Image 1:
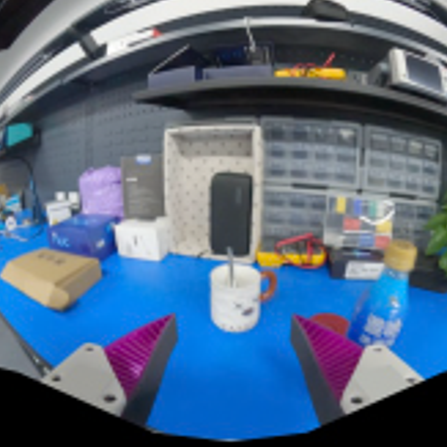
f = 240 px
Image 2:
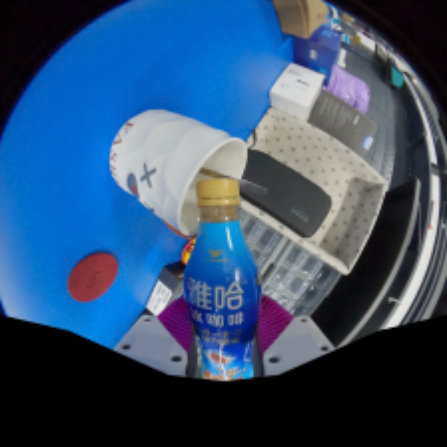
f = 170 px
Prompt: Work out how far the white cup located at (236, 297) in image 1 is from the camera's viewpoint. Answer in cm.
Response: 34.5

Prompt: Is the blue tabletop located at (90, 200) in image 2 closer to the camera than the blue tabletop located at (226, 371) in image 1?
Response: yes

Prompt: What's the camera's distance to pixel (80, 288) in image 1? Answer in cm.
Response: 45.1

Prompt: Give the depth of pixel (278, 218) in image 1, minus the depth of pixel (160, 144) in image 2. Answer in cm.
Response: 56.9

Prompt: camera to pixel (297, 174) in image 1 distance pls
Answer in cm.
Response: 61.4

